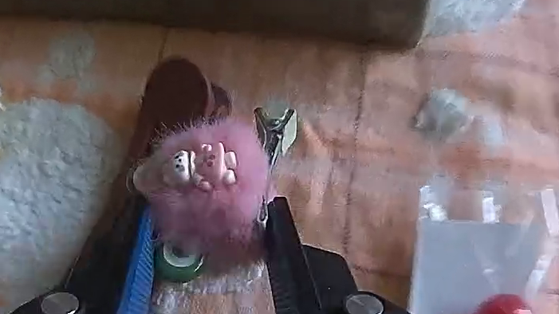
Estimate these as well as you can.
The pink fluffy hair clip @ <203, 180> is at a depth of 4.7 in.
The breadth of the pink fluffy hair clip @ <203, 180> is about 1.3 in.
